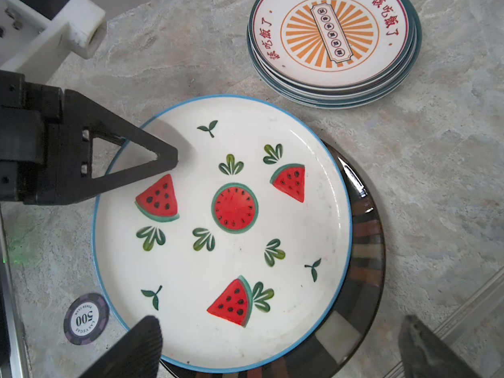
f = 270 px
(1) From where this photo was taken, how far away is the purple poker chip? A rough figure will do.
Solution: Approximately 10 in
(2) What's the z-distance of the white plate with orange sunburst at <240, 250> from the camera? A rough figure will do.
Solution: Approximately 9 in
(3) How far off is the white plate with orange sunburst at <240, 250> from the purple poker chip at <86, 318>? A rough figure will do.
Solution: Approximately 6 in
